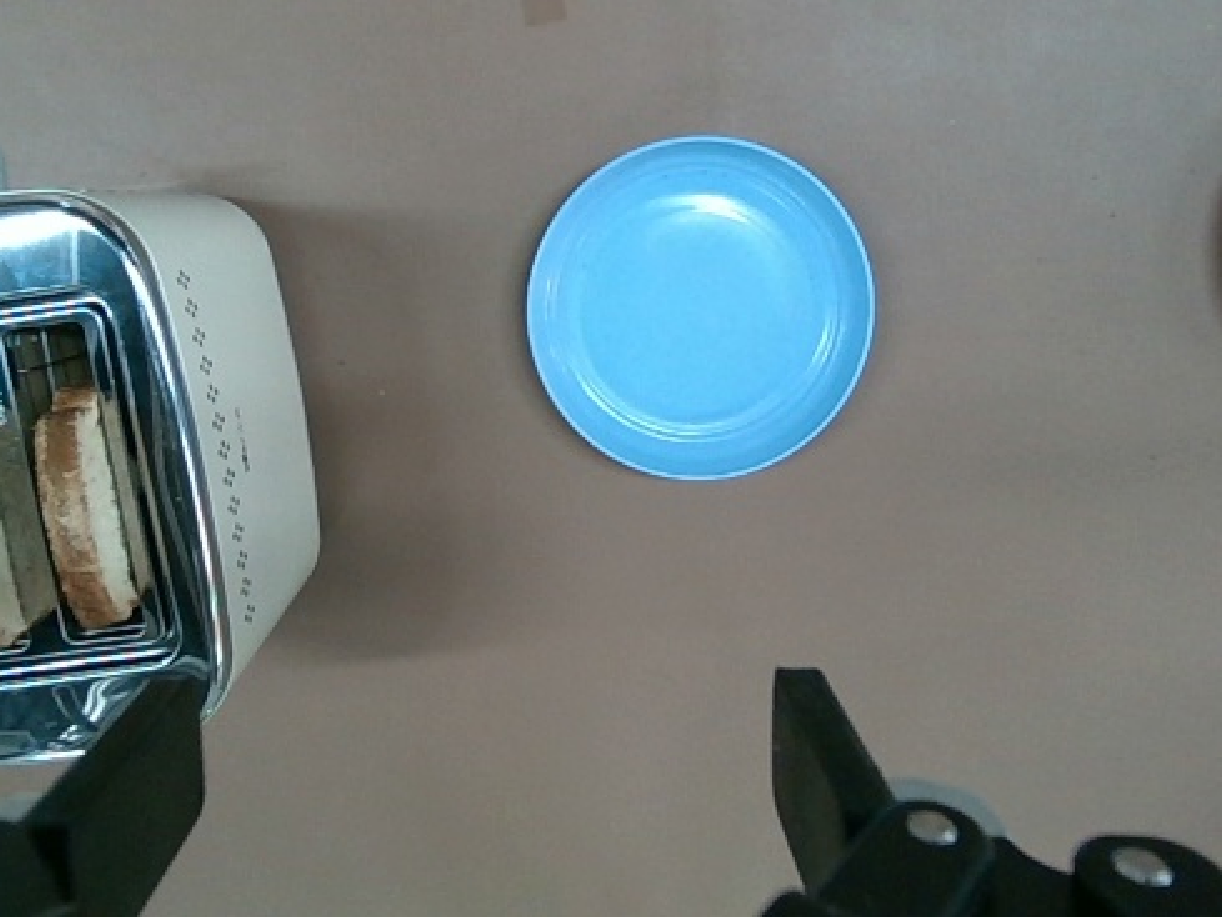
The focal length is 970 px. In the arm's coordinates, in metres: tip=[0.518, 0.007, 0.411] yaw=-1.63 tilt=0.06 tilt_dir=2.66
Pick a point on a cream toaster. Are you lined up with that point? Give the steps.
Cream toaster: at (236, 433)
Going straight down, the gripper lands at: (555, 334)
Gap right in the image ~ -0.149 m
Gap up in the image ~ -0.027 m
Image right, in the arm's axes = (cos(yaw), sin(yaw)) = (cos(-1.63), sin(-1.63)) = (-0.059, -0.998)
Image up, in the arm's axes = (-sin(yaw), cos(yaw)) = (0.998, -0.059)
Move = gap right * image right + gap up * image up = -0.149 * (-0.059, -0.998) + (-0.027) * (0.998, -0.059) = (-0.018, 0.150) m
Target = tip + move = (0.518, 0.007) + (-0.018, 0.150) = (0.500, 0.157) m
Length of the move = sqrt((-0.018)**2 + 0.150**2) = 0.151 m
Lined up (within 0.02 m)? 0.151 >= 0.02, so no
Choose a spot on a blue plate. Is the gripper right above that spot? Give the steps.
Blue plate: at (703, 306)
Going straight down, the gripper lands at: (555, 334)
Gap right in the image ~ 0.087 m
Gap up in the image ~ 0.015 m
Image right, in the arm's axes = (cos(yaw), sin(yaw)) = (cos(-1.63), sin(-1.63)) = (-0.059, -0.998)
Image up, in the arm's axes = (-sin(yaw), cos(yaw)) = (0.998, -0.059)
Move = gap right * image right + gap up * image up = 0.087 * (-0.059, -0.998) + 0.015 * (0.998, -0.059) = (0.010, -0.088) m
Target = tip + move = (0.518, 0.007) + (0.010, -0.088) = (0.528, -0.081) m
Length of the move = sqrt(0.010**2 + (-0.088)**2) = 0.089 m
Lined up (within 0.02 m)? 0.089 >= 0.02, so no
